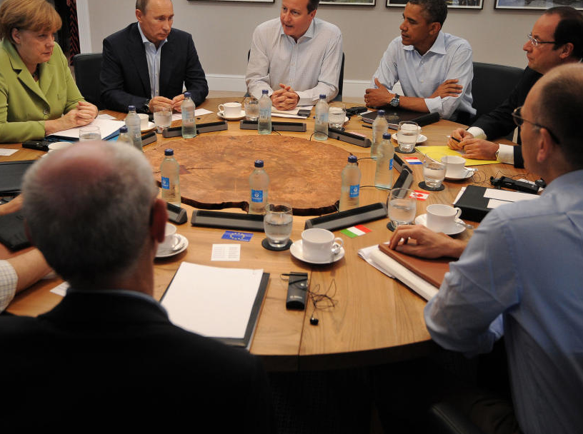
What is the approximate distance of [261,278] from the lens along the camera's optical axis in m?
1.52

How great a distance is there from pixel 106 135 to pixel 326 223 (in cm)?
139

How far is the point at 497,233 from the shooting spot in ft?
3.84

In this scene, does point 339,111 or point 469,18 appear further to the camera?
point 469,18

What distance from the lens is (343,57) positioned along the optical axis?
150 inches

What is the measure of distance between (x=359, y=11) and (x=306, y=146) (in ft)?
11.3

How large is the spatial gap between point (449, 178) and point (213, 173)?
1.03 m

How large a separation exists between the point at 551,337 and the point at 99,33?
588 cm

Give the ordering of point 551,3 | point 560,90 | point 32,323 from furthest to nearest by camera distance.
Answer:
point 551,3, point 560,90, point 32,323

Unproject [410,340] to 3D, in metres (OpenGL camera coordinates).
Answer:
(0.29, -0.31, -1.31)

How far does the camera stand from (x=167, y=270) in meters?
1.58

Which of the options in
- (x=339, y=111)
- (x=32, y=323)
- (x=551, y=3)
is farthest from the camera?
(x=551, y=3)

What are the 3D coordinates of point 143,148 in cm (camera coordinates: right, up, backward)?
(-71, 33, -257)

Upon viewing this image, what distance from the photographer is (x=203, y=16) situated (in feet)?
18.7

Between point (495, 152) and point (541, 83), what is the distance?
1.30 meters

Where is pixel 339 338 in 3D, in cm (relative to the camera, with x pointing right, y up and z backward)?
(12, -30, -131)

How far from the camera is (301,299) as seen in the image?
1.42 m

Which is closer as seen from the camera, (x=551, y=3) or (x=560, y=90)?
(x=560, y=90)

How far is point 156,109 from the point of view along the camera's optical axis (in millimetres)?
2992

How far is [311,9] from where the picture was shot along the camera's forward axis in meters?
3.63

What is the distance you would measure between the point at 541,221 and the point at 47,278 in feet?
4.27

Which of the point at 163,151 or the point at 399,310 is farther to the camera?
the point at 163,151

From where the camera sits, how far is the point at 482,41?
5.50 metres
